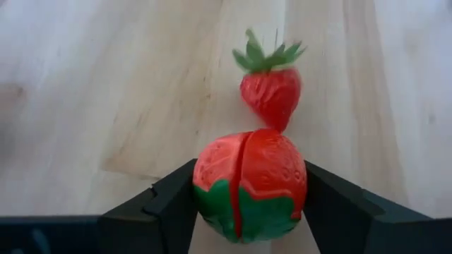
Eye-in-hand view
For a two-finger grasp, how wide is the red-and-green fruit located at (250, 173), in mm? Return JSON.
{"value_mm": 40}
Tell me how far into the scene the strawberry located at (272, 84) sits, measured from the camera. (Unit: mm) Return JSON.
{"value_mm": 105}
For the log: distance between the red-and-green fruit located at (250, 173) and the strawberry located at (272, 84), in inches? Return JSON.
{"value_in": 1.9}
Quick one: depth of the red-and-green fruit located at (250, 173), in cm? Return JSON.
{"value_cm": 7.4}
